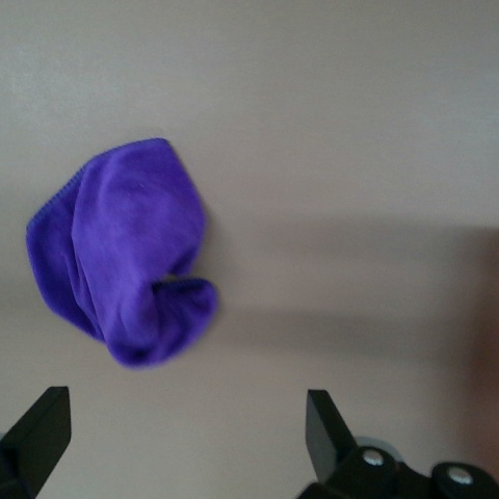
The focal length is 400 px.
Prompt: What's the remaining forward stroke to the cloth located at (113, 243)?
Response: ~0.125 m.

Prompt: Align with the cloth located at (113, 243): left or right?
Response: Left.

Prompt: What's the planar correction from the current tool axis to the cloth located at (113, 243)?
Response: 0.061 m left / 0.051 m up.

